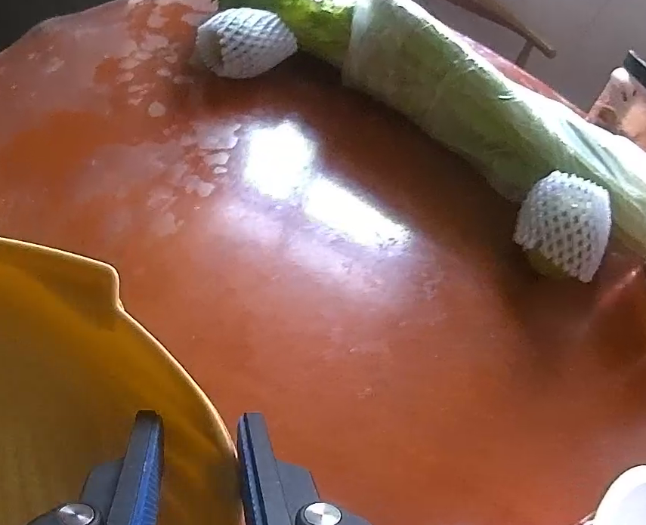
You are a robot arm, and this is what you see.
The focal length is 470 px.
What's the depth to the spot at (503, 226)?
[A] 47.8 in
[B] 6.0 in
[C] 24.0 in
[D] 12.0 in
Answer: [D]
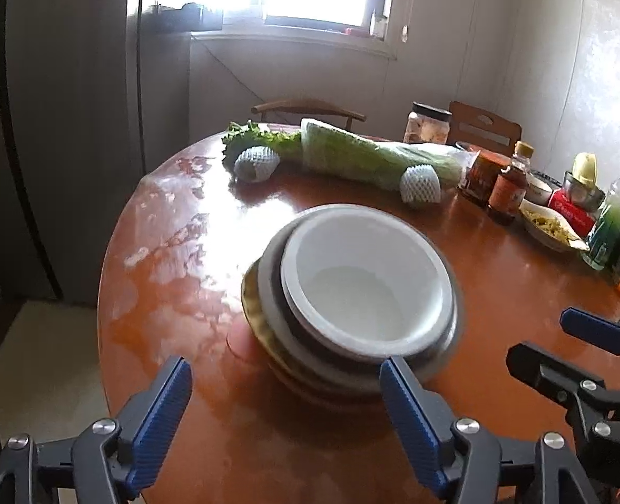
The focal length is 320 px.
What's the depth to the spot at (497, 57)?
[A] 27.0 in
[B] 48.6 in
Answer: [B]
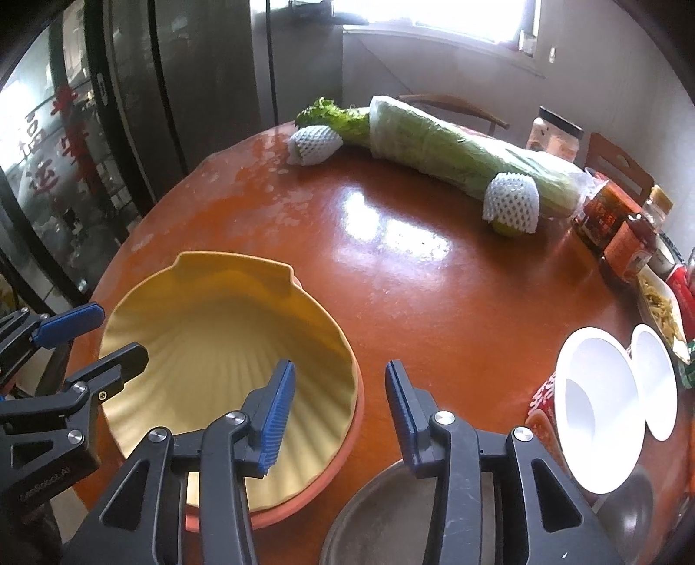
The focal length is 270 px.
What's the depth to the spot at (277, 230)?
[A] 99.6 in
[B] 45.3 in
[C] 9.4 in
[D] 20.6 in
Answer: [C]
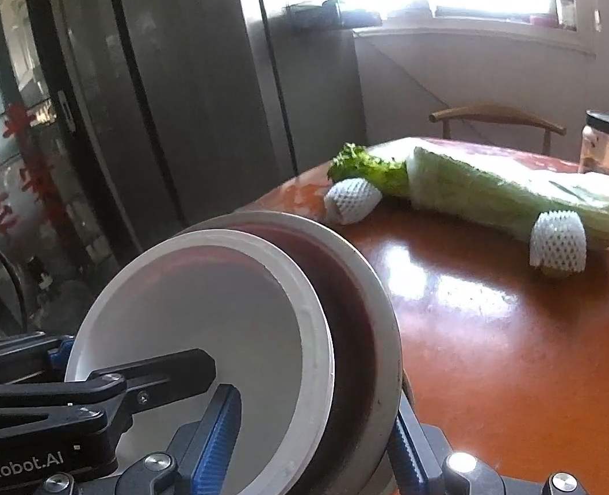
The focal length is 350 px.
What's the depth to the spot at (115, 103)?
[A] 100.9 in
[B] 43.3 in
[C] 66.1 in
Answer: [B]
